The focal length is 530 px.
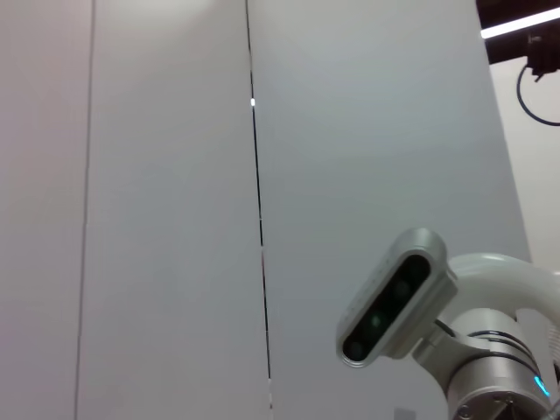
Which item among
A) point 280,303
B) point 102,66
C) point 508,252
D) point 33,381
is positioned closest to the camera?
point 33,381

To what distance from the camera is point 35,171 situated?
481 mm

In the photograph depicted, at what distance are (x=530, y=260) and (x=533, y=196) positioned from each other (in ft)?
4.97

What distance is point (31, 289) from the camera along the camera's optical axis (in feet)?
1.51

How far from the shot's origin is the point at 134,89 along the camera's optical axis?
63.9cm

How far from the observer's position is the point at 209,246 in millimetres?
748

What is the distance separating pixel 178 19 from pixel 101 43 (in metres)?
0.19

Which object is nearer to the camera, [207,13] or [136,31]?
[136,31]

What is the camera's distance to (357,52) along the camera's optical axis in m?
0.91

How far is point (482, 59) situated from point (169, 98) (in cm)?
48.7

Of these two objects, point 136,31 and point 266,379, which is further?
point 266,379

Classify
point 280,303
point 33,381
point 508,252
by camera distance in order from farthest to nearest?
point 280,303, point 508,252, point 33,381

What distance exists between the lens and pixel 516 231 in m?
0.77

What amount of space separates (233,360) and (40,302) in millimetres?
357

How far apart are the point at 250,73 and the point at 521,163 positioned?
4.983 ft

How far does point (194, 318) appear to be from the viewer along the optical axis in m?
0.69

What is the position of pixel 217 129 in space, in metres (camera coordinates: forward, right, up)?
(0.816, -0.087, 0.126)

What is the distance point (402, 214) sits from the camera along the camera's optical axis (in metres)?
0.83

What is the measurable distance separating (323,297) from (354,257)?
0.267ft

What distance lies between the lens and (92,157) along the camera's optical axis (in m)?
0.55

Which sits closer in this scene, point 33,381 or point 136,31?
point 33,381

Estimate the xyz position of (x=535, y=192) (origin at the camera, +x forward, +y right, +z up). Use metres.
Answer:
(2.097, 1.019, 0.079)

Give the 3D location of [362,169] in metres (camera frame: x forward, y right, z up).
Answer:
(0.871, 0.144, 0.070)
